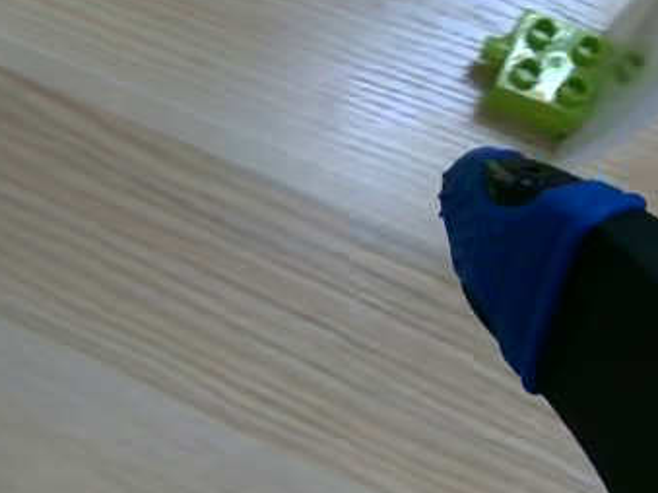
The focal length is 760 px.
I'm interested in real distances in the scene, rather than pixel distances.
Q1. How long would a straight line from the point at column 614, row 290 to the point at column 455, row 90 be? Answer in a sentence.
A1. In the real scene, the point at column 614, row 290 and the point at column 455, row 90 are separated by 0.207m, point to point.

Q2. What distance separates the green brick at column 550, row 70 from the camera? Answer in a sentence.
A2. The green brick at column 550, row 70 is at a depth of 0.270m.

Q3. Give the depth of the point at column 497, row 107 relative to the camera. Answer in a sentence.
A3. Relative to the camera, the point at column 497, row 107 sits at a depth of 0.284m.

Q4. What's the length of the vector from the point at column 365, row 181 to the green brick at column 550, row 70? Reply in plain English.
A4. Straight-line distance, the point at column 365, row 181 to the green brick at column 550, row 70: 0.075m.

